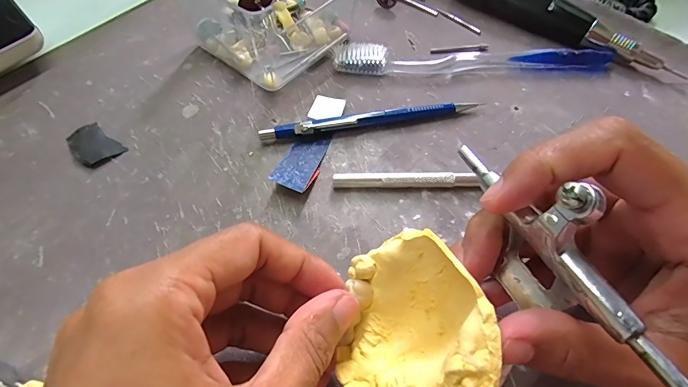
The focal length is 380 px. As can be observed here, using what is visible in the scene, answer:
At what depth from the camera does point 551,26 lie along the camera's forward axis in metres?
0.27

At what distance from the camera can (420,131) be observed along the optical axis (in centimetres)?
23.3

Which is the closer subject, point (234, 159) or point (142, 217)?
point (142, 217)

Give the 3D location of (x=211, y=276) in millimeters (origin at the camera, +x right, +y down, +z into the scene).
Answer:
(-40, 25, 114)

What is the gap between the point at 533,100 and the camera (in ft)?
0.81

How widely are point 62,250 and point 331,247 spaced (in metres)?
0.14

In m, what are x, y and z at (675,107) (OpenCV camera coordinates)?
(0.215, -0.056, 0.245)

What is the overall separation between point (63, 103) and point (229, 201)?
0.467 feet

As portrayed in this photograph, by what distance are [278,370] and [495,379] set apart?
6.3cm

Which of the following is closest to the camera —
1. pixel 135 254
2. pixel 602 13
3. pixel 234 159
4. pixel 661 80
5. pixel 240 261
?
pixel 240 261

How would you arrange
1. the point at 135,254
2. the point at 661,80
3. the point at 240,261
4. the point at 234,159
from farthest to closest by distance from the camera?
the point at 661,80 > the point at 234,159 > the point at 135,254 > the point at 240,261

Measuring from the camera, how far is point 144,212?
20.3 cm

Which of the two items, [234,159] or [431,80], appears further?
[431,80]

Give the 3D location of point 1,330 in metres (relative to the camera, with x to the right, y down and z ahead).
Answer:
(-0.154, 0.062, 0.170)

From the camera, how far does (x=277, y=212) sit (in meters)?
0.20

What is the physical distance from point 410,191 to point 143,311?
0.15 metres

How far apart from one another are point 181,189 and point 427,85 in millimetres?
170

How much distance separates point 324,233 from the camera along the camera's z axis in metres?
0.20

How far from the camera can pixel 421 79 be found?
0.845 feet

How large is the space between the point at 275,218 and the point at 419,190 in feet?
0.27

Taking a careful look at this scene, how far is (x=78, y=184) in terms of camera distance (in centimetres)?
21.3

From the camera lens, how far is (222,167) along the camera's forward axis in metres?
0.22
